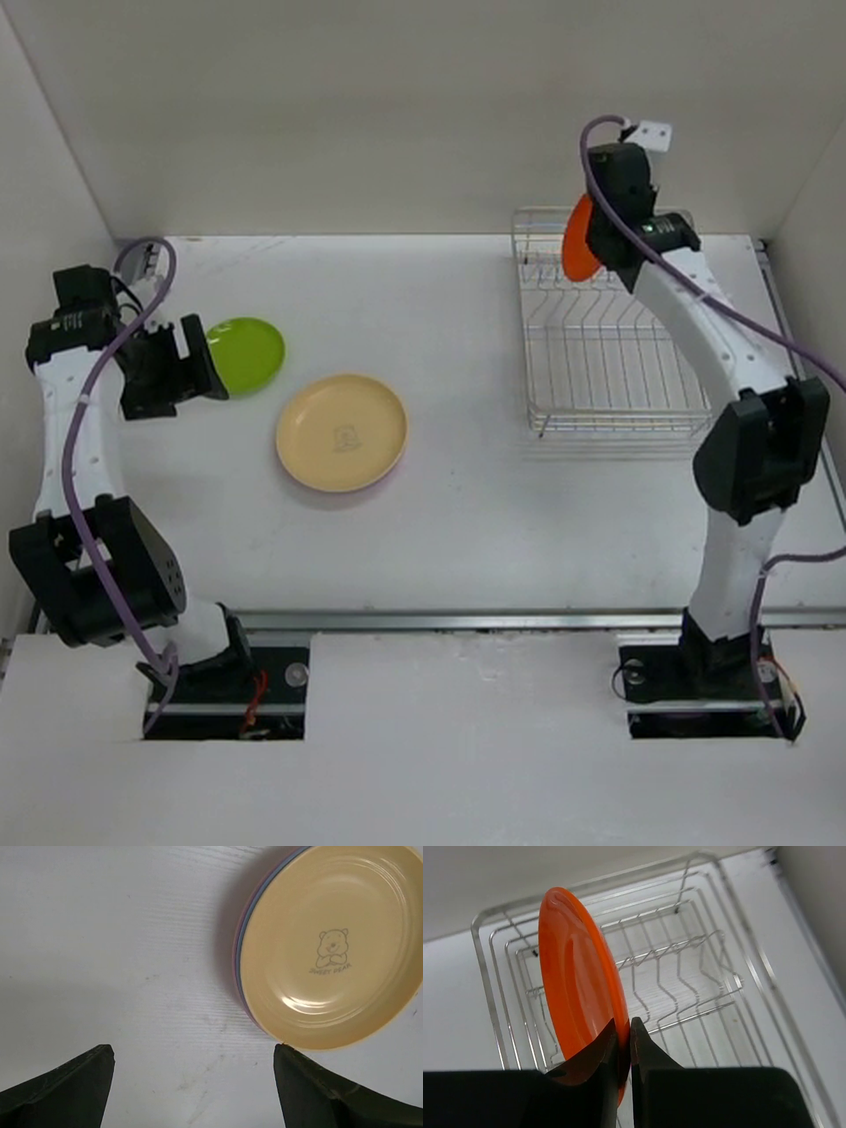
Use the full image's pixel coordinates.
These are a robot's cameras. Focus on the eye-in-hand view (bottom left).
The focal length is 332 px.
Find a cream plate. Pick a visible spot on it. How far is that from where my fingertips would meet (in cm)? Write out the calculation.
Where the fingertips would meet: pixel (191, 1051), depth ≈ 14.9 cm
Cream plate: pixel (341, 935), depth ≈ 32.0 cm
Ahead = object depth - fingertip depth = 32.0 - 14.9 = 17.1 cm
Right of the fingertips ≈ 14.0 cm
Down from the fingertips ≈ -9.4 cm
Total distance = √(ahead² + right² + down²) = √(17.1² + 14.0² + (-9.4)²) = 24.0 cm
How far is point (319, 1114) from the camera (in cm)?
9.1
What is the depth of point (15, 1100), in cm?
8.5
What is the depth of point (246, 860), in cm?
28.1
